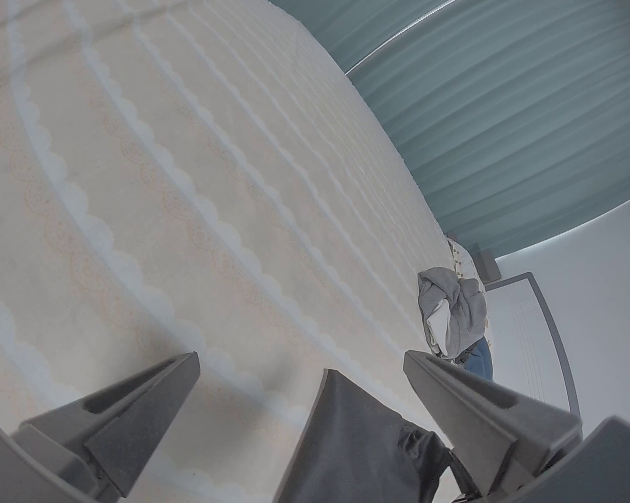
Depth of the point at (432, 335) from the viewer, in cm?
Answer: It's about 43.9 cm away.
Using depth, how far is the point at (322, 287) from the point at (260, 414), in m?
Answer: ~0.138 m
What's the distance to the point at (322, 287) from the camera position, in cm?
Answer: 24.2 cm, roughly.
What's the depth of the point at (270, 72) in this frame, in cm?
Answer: Approximately 33.9 cm.
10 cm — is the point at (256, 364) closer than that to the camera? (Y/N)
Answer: N
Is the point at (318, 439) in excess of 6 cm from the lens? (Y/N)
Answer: Y
